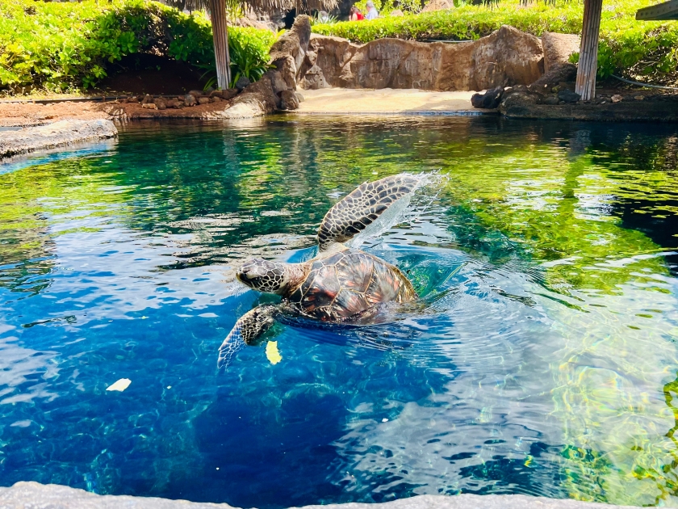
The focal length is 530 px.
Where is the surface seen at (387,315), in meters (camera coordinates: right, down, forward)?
(0.34, 0.43, 3.76)

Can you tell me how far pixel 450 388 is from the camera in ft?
9.64

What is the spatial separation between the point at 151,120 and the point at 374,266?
14.2 meters

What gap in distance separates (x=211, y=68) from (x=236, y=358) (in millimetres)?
17819

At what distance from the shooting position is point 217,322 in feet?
12.3

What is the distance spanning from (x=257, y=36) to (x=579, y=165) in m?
17.1

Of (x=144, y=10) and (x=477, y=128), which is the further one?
(x=144, y=10)

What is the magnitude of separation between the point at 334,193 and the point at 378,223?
2339 millimetres

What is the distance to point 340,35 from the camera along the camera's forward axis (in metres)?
22.6

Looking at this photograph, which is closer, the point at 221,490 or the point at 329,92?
the point at 221,490

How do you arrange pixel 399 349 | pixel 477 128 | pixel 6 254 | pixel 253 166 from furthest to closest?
1. pixel 477 128
2. pixel 253 166
3. pixel 6 254
4. pixel 399 349

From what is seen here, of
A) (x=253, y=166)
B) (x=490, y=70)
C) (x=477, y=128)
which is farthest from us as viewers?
(x=490, y=70)

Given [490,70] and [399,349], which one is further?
[490,70]

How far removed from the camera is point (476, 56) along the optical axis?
1906 centimetres

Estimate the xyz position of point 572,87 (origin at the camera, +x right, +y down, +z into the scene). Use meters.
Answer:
(6.45, -4.60, 14.58)

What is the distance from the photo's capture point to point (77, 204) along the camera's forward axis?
6871 millimetres

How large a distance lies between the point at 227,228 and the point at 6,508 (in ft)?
13.8

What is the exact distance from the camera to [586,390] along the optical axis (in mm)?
2859

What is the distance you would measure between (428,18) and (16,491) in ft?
73.3

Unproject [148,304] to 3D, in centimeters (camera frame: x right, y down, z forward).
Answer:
(-144, 38, 399)

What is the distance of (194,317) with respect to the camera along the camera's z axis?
382 centimetres

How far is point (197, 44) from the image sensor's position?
18.9 meters

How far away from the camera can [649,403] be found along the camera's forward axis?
272 cm
